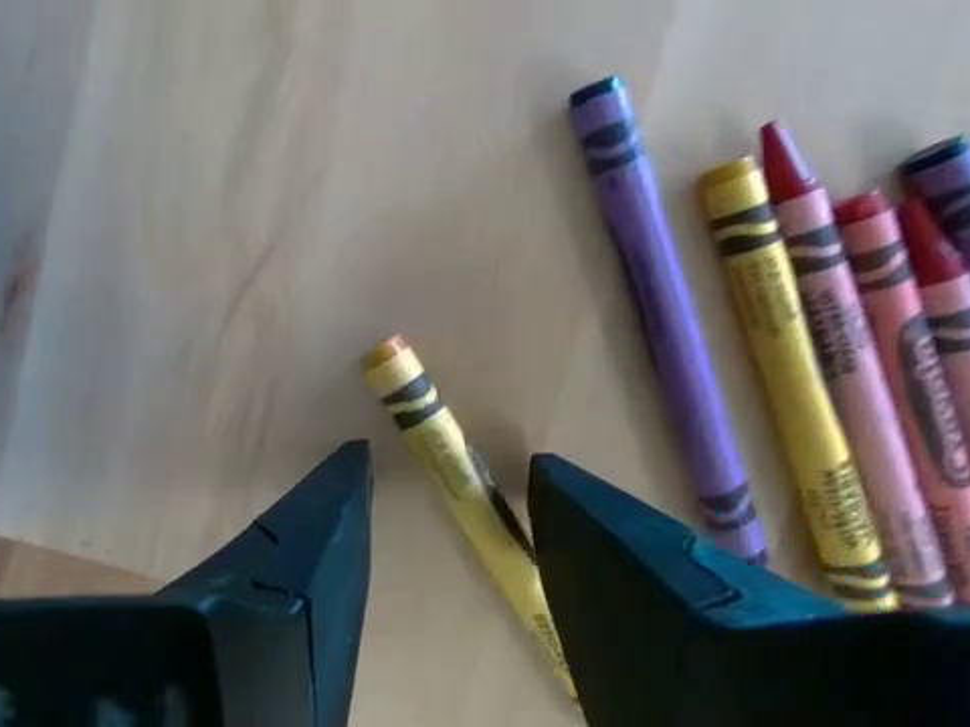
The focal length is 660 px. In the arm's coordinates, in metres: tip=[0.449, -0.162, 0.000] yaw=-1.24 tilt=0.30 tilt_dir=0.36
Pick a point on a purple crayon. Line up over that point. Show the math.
Purple crayon: pixel (627, 194)
Where the gripper would land: (465, 474)
Error right in the picture: about 0.025 m
Error up in the picture: about 0.045 m
Picture right, in the arm's axes = (cos(yaw), sin(yaw)) = (cos(-1.24), sin(-1.24)) = (0.325, -0.946)
Picture up, in the arm's axes = (-sin(yaw), cos(yaw)) = (0.946, 0.325)
Move = error right * picture right + error up * picture up = 0.025 * (0.325, -0.946) + 0.045 * (0.946, 0.325) = (0.051, -0.009) m
Goal = tip + move = (0.449, -0.162) + (0.051, -0.009) = (0.500, -0.171) m
Length of the move = sqrt(0.051^2 + (-0.009)^2) = 0.052 m
Lined up before the move (within 0.02 m)? 0.052 >= 0.02, so no
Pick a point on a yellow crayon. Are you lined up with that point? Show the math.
Yellow crayon: pixel (730, 184)
Where the gripper would land: (465, 474)
Error right in the picture: about 0.041 m
Error up in the picture: about 0.047 m
Picture right, in the arm's axes = (cos(yaw), sin(yaw)) = (cos(-1.24), sin(-1.24)) = (0.325, -0.946)
Picture up, in the arm's axes = (-sin(yaw), cos(yaw)) = (0.946, 0.325)
Move = error right * picture right + error up * picture up = 0.041 * (0.325, -0.946) + 0.047 * (0.946, 0.325) = (0.058, -0.024) m
Goal = tip + move = (0.449, -0.162) + (0.058, -0.024) = (0.507, -0.186) m
Length of the move = sqrt(0.058^2 + (-0.024)^2) = 0.063 m
Lined up (within 0.02 m)? 0.063 >= 0.02, so no
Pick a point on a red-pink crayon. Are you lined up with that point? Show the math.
Red-pink crayon: pixel (865, 215)
Where the gripper would land: (465, 474)
Error right in the picture: about 0.062 m
Error up in the picture: about 0.042 m
Picture right, in the arm's axes = (cos(yaw), sin(yaw)) = (cos(-1.24), sin(-1.24)) = (0.325, -0.946)
Picture up, in the arm's axes = (-sin(yaw), cos(yaw)) = (0.946, 0.325)
Move = error right * picture right + error up * picture up = 0.062 * (0.325, -0.946) + 0.042 * (0.946, 0.325) = (0.060, -0.045) m
Goal = tip + move = (0.449, -0.162) + (0.060, -0.045) = (0.509, -0.207) m
Length of the move = sqrt(0.060^2 + (-0.045)^2) = 0.075 m
Lined up (within 0.02 m)? 0.075 >= 0.02, so no
